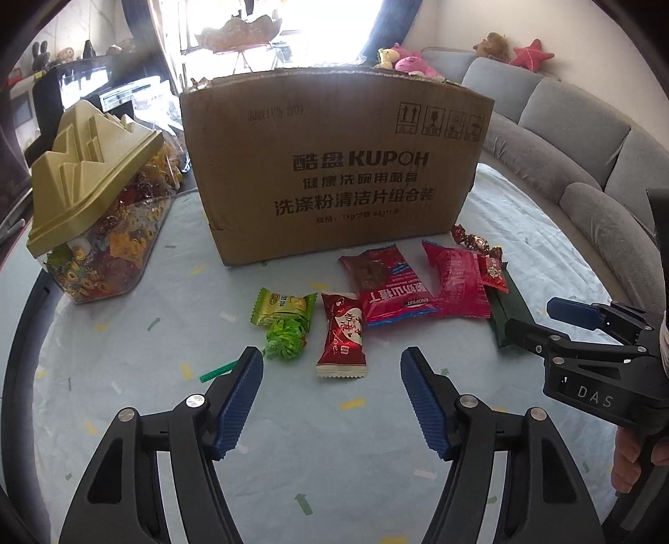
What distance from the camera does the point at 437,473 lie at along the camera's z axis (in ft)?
0.37

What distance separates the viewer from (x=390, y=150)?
16.1cm

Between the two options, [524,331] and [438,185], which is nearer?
[524,331]

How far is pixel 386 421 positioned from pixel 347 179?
0.534 ft

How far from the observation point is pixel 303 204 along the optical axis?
18.1cm

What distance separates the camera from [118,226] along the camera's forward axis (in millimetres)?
172

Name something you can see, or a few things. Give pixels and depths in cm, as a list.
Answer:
- red KNOPPIT packet [386,284]: 18.0 cm
- small red packet [345,335]: 15.5 cm
- green lollipop [286,342]: 15.0 cm
- cardboard box [335,163]: 16.1 cm
- magenta packet [456,280]: 17.5 cm
- green candy [284,309]: 17.2 cm

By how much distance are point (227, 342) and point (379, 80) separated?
0.660 ft

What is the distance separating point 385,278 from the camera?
18.6cm

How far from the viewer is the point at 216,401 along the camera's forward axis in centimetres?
7.5

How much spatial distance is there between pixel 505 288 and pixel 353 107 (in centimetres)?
17.7

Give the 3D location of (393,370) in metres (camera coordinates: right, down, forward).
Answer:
(0.041, 0.056, 0.159)

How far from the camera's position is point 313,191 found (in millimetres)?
174

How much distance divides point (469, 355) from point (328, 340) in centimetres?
10.4

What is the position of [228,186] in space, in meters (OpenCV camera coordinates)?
(-0.069, -0.066, 0.153)

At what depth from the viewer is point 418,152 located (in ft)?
0.54

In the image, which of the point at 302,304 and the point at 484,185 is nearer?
the point at 302,304

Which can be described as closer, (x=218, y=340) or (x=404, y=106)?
(x=404, y=106)
